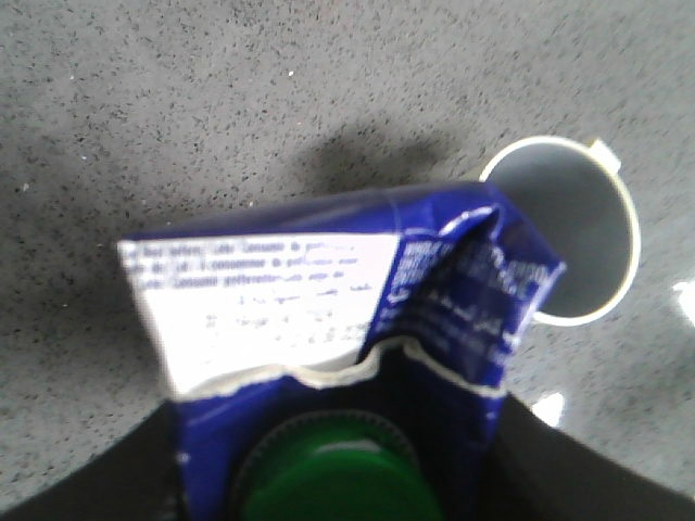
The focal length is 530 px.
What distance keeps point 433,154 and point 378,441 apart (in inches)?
10.98

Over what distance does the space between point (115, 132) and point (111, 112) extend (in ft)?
0.039

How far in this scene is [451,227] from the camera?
0.250ft

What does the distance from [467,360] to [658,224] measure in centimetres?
34.1

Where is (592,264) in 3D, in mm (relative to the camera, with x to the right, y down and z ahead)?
(112, 13, 246)

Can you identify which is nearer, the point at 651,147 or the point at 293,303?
the point at 293,303

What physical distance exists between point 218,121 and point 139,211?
0.068 metres

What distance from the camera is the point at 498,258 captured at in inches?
2.88

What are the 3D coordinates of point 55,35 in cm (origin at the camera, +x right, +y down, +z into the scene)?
(-15.9, -11.0, 29.2)

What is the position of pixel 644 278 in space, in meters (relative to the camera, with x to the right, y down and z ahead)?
(0.193, 0.027, 0.350)

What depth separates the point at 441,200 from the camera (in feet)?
0.255

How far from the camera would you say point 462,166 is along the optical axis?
0.343 metres

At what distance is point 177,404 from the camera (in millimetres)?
71

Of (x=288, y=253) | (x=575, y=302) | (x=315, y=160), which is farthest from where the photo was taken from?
(x=315, y=160)

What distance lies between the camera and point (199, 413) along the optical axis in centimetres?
7.2

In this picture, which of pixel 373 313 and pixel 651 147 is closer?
pixel 373 313

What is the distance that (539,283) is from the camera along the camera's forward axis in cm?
6.9

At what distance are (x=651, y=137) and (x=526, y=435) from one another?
360 mm

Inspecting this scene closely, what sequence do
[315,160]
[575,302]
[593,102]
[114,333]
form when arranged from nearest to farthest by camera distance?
1. [575,302]
2. [114,333]
3. [315,160]
4. [593,102]

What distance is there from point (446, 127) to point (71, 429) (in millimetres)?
271

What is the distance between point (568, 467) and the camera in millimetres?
70

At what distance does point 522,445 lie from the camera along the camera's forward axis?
7.5 centimetres

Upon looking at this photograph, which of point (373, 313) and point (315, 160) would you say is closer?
point (373, 313)
